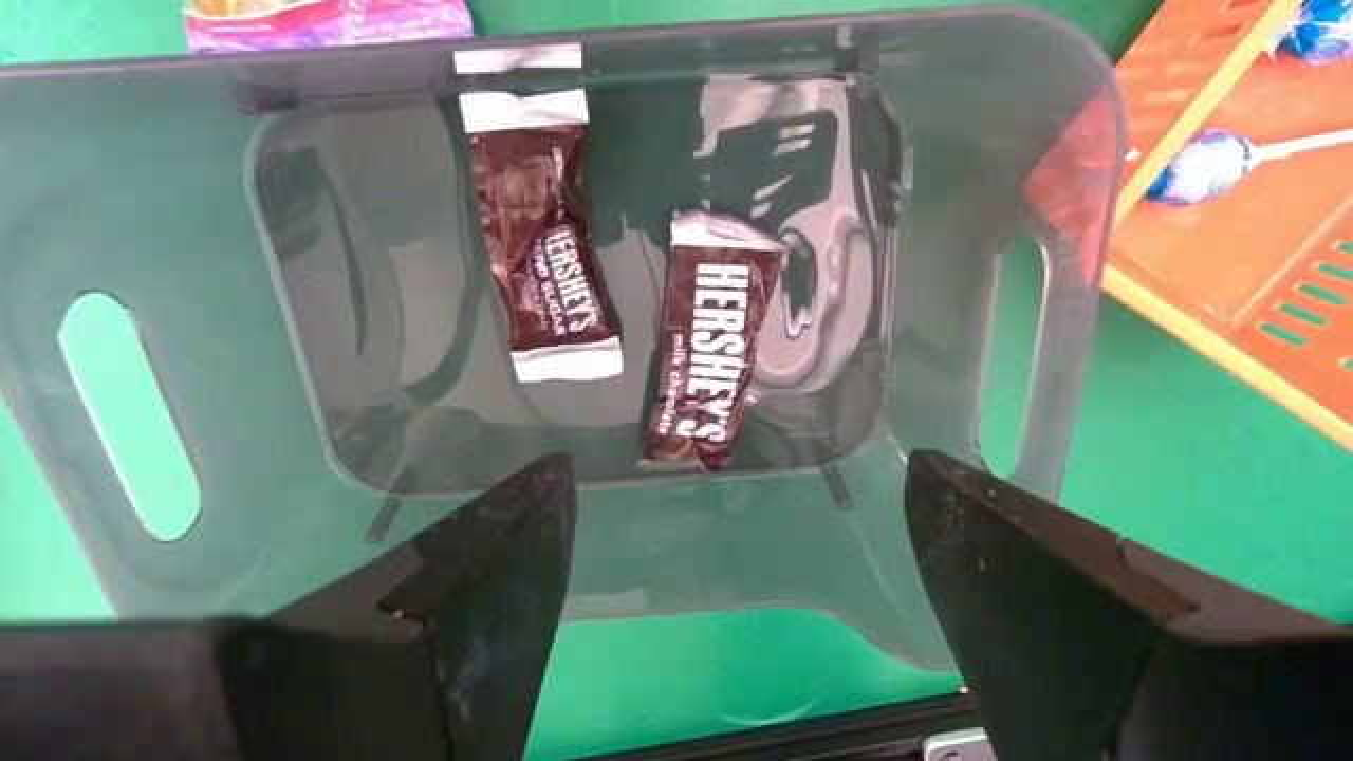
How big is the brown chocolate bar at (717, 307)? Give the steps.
Real span ~ 6.9 cm
Edge pixels: (696, 461), (730, 219)
Span in pixels = sqrt((730 - 696)**2 + (461 - 219)**2) = 244 px
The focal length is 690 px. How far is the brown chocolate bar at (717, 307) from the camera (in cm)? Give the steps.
Distance = focal length * real span / span in pixels = 690 * 6.9 / 244 = 19.5 cm
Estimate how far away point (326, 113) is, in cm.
17.8
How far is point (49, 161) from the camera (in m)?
0.120
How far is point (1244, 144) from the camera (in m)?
0.177
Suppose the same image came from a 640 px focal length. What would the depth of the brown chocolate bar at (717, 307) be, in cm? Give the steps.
Distance = focal length * real span / span in pixels = 640 * 6.9 / 244 = 18.1 cm
